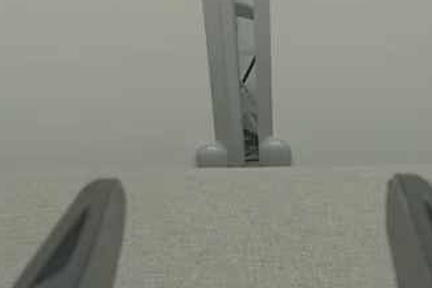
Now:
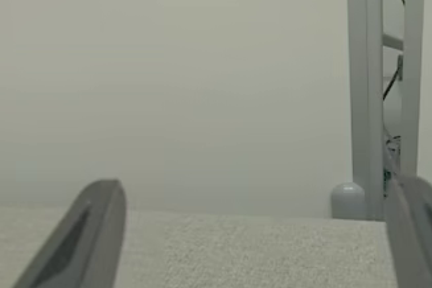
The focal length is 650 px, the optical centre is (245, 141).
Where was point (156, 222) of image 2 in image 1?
[19, 175]
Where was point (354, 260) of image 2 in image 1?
[195, 195]
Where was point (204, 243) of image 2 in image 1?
[62, 189]
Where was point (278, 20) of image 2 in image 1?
out of view
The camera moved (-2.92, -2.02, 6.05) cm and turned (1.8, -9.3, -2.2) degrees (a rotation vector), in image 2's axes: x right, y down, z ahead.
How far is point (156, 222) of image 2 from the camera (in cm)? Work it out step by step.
Same point in image 1: (19, 175)
Lens distortion: small
Corrected for the turn = (19, 175) rotated by (-1.8, 9.3, 2.2) degrees = (130, 187)
Disparity in y = 187 − 222 = -35 px
Pixels from centre = 187 − 141 = 46 px
Depth = (focal length × move down − pixels from centre × move ahead) ÷ disparity = (650 × (-2.02) − 46 × 6.05) ÷ (-35) = (-1313 − 278.3) ÷ (-35) = -1591.3 ÷ (-35) = 45.5 cm
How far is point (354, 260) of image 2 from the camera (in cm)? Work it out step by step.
Same point in image 1: (195, 195)
Lens distortion: small
Corrected for the turn = (195, 195) rotated by (-1.8, 9.3, 2.2) degrees = (298, 216)
Disparity in x = 298 − 354 = -56 px
Pixels from centre = 298 − 245 = 53 px
Depth = (focal length × move right − pixels from centre × move ahead) ÷ disparity = (650 × (-2.92) − 53 × 6.05) ÷ (-56) = (-1898 − 320.65) ÷ (-56) = -2218.65 ÷ (-56) = 39.6 cm
